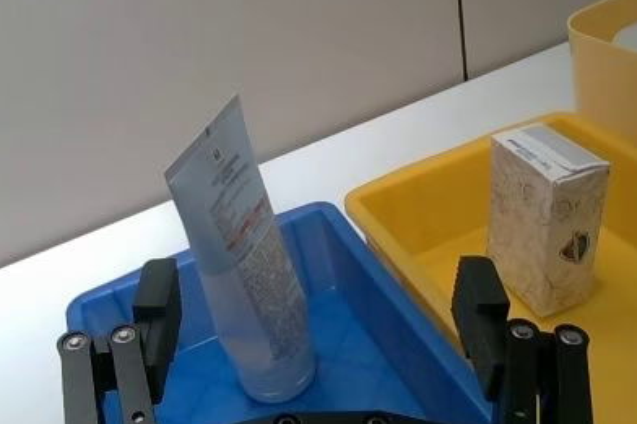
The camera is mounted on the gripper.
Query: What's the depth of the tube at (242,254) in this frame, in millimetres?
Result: 309
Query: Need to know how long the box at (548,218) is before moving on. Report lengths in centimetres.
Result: 11.2
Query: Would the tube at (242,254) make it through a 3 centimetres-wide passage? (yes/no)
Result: No
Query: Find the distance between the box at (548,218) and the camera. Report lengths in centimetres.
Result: 35.0
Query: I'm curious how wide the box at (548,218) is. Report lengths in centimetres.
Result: 7.0
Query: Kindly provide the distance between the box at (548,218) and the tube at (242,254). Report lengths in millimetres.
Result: 170
